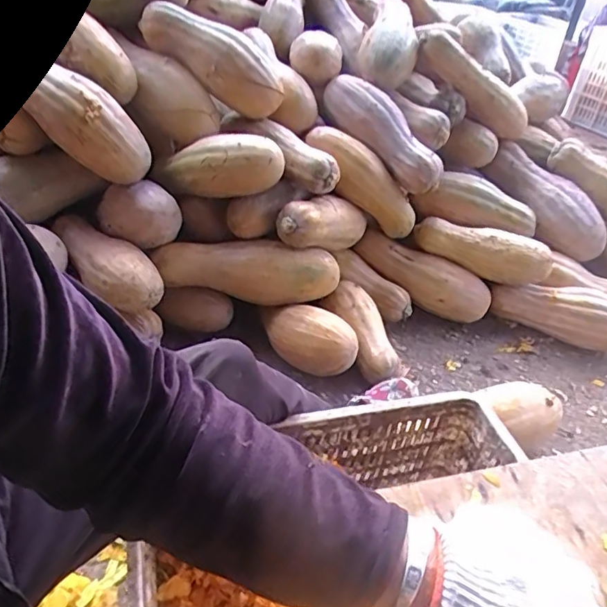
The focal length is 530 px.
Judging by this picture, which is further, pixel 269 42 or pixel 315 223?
pixel 269 42

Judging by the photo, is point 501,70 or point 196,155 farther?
point 501,70

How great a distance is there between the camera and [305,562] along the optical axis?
0.310 m

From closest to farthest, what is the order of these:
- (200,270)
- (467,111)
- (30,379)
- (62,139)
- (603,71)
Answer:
(30,379), (62,139), (200,270), (467,111), (603,71)

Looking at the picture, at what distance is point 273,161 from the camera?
3.307ft

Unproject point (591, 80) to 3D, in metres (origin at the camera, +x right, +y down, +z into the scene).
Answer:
(0.809, -0.628, 1.505)

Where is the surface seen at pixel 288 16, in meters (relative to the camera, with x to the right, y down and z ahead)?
(-0.036, -0.678, 1.263)

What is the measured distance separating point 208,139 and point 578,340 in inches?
37.55

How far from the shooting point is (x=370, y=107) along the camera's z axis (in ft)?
3.718

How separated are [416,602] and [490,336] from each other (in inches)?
41.80

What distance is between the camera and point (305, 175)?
3.492 feet

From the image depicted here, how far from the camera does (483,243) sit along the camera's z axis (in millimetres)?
1233

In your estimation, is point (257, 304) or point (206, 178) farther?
point (257, 304)

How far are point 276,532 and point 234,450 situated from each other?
2.12 inches

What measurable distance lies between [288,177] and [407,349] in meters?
0.472

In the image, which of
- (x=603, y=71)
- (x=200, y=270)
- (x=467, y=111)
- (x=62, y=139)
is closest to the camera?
(x=62, y=139)

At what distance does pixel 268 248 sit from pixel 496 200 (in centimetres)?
58.5

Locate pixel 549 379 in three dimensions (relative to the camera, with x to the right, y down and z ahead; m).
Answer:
(0.556, 0.172, 1.202)

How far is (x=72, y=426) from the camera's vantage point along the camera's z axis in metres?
0.284

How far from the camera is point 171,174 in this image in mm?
1124

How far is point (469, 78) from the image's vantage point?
120.5 cm

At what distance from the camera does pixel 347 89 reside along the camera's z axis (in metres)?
1.158

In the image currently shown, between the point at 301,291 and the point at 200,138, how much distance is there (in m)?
0.359
